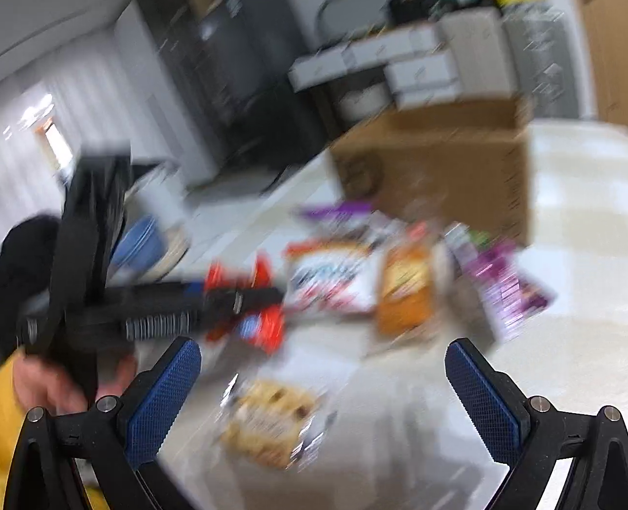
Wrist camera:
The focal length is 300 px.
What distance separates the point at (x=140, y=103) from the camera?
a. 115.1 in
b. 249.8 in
a
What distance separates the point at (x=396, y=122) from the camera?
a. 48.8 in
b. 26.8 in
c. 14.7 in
c
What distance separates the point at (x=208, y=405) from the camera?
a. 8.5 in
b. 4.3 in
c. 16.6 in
a
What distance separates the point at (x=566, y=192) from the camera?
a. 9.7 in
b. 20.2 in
a
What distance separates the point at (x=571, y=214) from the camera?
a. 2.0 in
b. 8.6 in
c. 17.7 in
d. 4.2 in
b
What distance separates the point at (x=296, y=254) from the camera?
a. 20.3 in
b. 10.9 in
b
